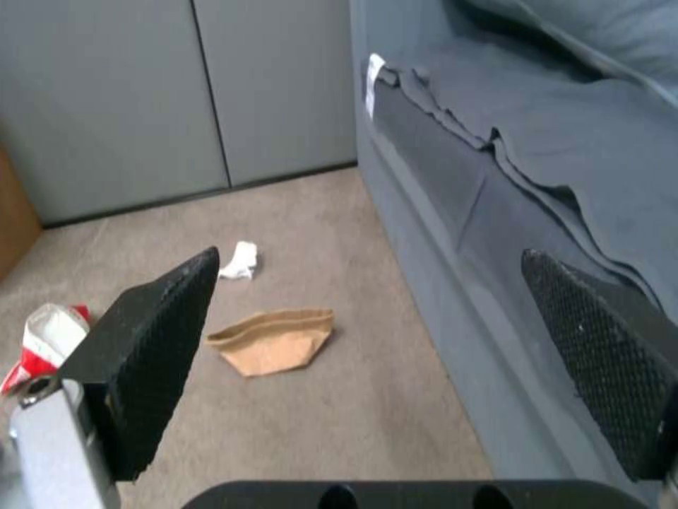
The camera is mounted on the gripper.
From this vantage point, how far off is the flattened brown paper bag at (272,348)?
601 mm
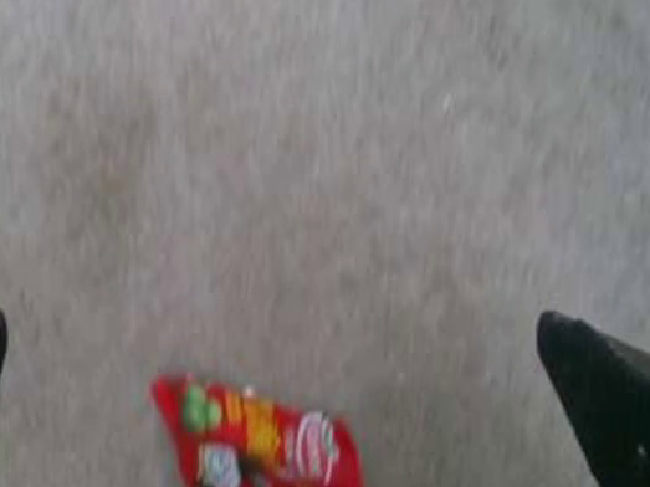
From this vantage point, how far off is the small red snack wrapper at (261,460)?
196 mm
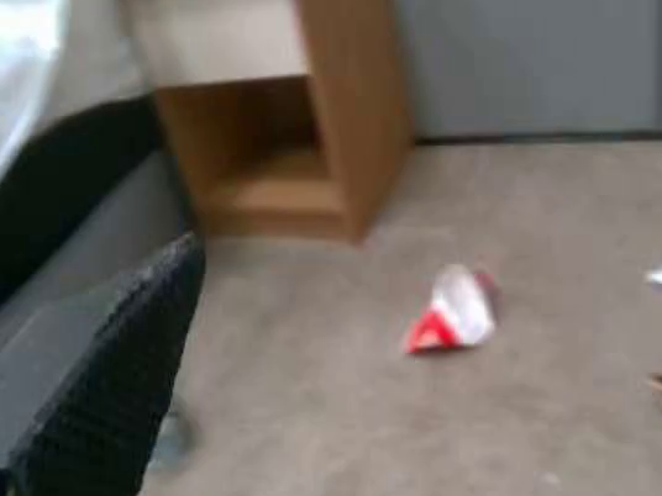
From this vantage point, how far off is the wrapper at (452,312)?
923 mm
